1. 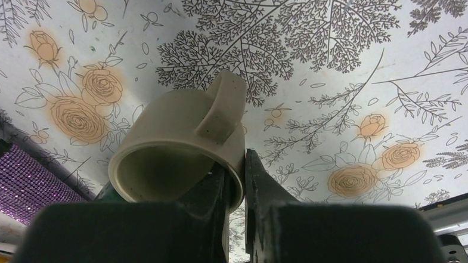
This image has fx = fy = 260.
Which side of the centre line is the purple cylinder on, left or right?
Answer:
Left.
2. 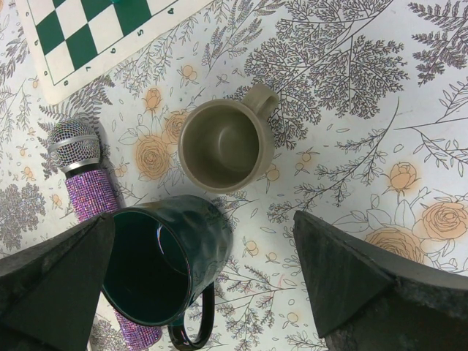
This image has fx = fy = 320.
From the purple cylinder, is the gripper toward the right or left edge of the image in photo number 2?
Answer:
Right.
